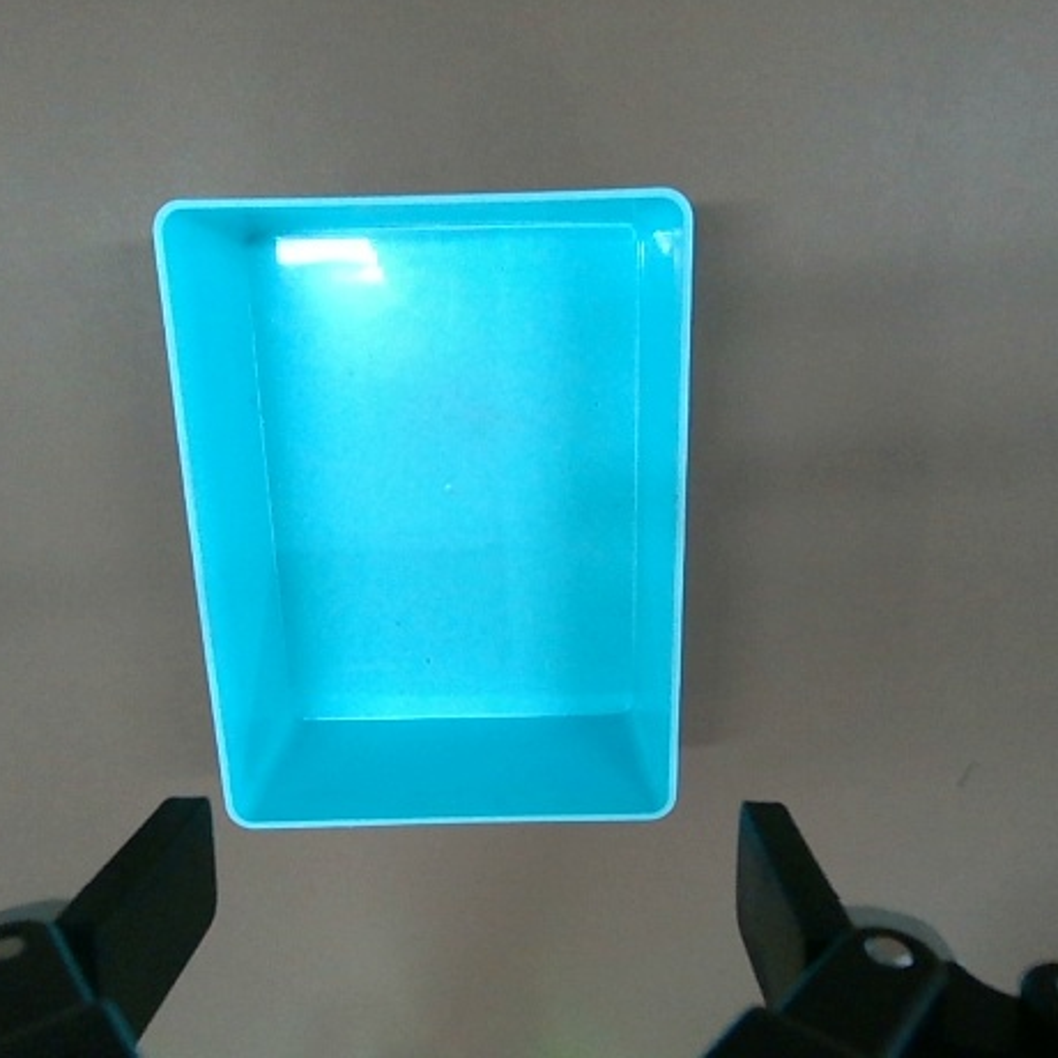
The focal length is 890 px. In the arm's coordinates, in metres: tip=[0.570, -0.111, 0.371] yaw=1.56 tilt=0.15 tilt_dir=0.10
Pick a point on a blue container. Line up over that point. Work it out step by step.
Blue container: at (428, 389)
Going straight down, the gripper lands at: (503, 473)
Offset right in the image ≈ -0.042 m
Offset up in the image ≈ 0.051 m
Image right, in the arm's axes = (cos(yaw), sin(yaw)) = (cos(1.56), sin(1.56)) = (0.011, 1.000)
Image up, in the arm's axes = (-sin(yaw), cos(yaw)) = (-1.000, 0.011)
Move = offset right × image right + offset up × image up = -0.042 × (0.011, 1.000) + 0.051 × (-1.000, 0.011) = (-0.051, -0.041) m
New position = tip + move = (0.570, -0.111) + (-0.051, -0.041) = (0.519, -0.152) m
Length of the move = √((-0.051)² + (-0.041)²) = 0.065 m
Lined up before the move (within 0.02 m)? 0.065 ≥ 0.02, so no
